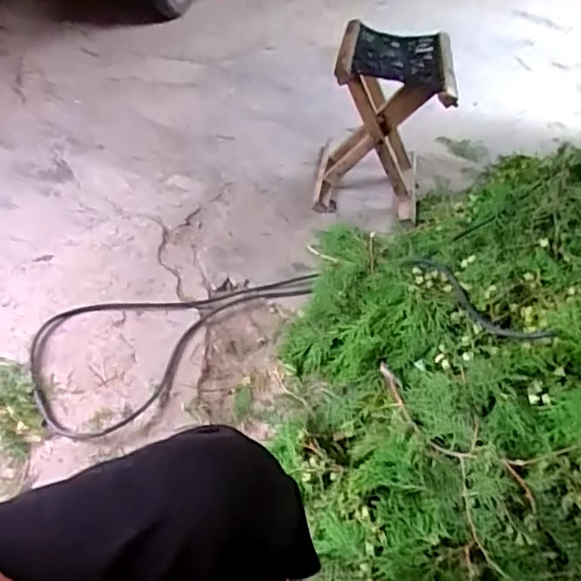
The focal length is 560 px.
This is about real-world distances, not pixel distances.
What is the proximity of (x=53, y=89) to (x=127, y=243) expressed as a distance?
61.5 centimetres

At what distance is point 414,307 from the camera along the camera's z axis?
35.53 inches

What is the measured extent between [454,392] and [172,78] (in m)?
1.361

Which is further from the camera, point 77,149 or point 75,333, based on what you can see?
point 77,149

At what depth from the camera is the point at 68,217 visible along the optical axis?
1.164m

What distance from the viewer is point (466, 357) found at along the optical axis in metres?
0.830

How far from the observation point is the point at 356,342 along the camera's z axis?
924mm

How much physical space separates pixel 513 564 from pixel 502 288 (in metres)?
0.399

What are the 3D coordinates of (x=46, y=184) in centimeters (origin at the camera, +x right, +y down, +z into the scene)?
(-52.8, -22.9, 120.4)

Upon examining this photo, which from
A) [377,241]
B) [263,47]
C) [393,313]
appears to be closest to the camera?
[393,313]

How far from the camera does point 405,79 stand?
1212mm

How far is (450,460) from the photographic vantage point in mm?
709

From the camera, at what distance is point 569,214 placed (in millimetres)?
883

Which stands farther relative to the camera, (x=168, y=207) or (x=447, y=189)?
(x=447, y=189)

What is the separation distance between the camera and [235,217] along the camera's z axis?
1246 millimetres

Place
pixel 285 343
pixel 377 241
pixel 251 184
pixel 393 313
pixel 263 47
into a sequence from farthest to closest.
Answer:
pixel 263 47 > pixel 251 184 > pixel 377 241 > pixel 285 343 > pixel 393 313

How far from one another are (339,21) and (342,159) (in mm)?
1038

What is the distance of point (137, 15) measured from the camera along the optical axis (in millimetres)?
2151

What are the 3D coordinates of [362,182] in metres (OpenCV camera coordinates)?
(0.181, -0.273, 1.398)

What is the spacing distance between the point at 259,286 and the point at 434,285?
0.345 m

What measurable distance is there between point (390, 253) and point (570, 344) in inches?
19.32

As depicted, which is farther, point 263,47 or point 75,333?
point 263,47

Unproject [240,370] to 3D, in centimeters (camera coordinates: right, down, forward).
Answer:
(-8.7, 13.8, 96.3)
